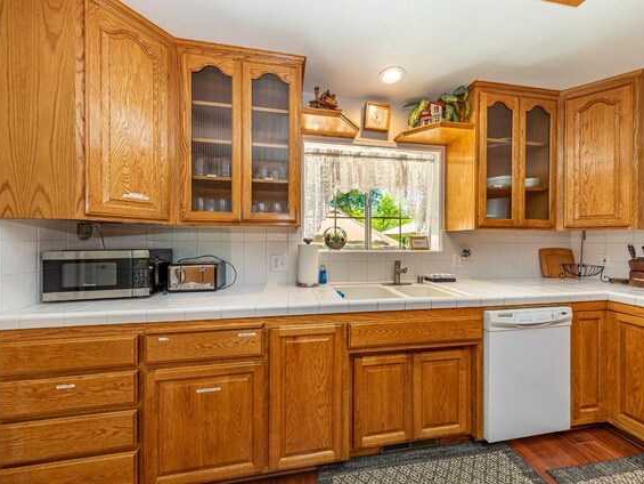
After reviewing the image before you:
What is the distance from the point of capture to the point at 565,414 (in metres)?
1.75

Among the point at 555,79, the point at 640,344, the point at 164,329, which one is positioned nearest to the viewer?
the point at 164,329

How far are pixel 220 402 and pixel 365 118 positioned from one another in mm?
2040

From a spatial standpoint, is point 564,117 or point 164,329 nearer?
point 164,329

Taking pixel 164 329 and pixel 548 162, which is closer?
pixel 164 329

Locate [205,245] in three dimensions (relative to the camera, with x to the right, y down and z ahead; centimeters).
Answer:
(-80, 3, 200)

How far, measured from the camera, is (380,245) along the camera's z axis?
2.40 metres

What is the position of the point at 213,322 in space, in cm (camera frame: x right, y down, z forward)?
(-52, 38, 139)

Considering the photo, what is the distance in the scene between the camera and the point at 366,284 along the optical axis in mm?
2179

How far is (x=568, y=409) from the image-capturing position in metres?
1.76

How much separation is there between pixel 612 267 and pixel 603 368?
2.93 feet

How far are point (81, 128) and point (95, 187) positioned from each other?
26 centimetres

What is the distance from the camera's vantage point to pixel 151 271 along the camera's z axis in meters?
1.59

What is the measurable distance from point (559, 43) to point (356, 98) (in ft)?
4.04

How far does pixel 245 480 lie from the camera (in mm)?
1464

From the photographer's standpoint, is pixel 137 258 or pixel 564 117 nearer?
pixel 137 258

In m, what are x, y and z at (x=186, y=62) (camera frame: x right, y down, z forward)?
(-0.76, -1.00, 1.62)

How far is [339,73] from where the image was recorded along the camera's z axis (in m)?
1.92

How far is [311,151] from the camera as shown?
221cm

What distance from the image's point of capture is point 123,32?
54.2 inches

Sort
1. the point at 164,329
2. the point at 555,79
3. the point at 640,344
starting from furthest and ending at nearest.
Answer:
the point at 555,79 > the point at 640,344 > the point at 164,329

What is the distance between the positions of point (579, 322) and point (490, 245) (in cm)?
80

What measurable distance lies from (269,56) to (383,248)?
156 cm
